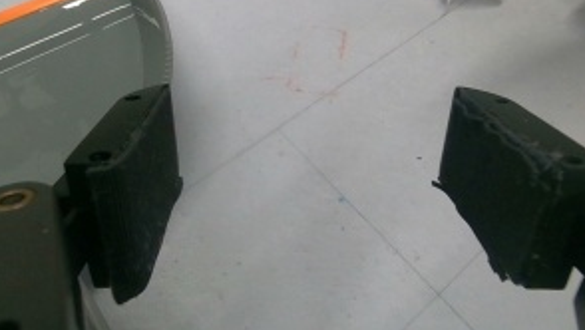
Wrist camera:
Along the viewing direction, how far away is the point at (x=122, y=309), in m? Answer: Somewhere near 0.152 metres.
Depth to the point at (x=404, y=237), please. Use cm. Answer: I'd estimate 16.9 centimetres.
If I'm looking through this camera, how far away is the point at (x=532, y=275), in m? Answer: Approximately 0.086 metres.
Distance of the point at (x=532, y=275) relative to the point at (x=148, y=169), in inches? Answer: I'd say 3.1 inches.
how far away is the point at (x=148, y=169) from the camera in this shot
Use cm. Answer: Roughly 8.6 centimetres.
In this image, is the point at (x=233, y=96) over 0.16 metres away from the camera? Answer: Yes.
